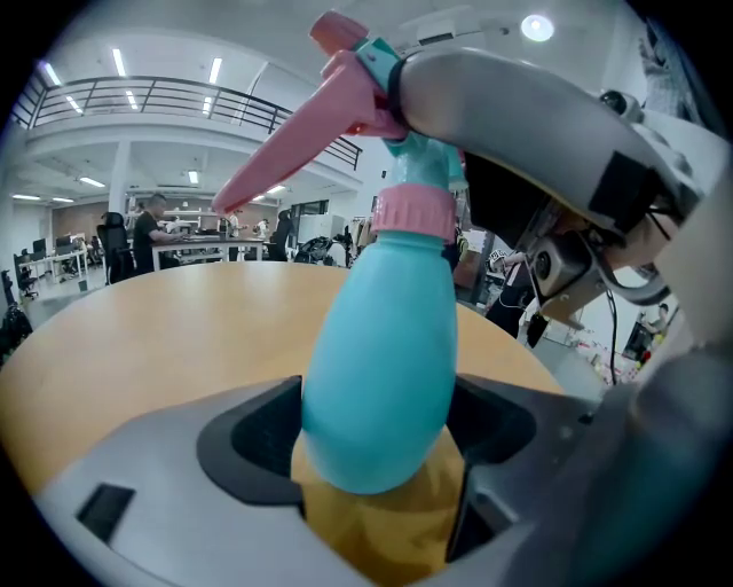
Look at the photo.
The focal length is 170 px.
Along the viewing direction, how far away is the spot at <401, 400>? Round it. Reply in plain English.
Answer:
2in from the camera.
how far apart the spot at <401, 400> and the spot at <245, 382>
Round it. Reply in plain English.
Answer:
Around 6in, point to point.
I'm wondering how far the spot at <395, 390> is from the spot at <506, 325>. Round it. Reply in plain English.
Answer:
It comes to 62in.
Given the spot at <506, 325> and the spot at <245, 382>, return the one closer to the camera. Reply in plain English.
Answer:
It looks like the spot at <245, 382> is nearer.
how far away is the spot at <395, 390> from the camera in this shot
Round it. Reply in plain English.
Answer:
About 2in.
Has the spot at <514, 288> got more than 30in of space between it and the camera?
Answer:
yes
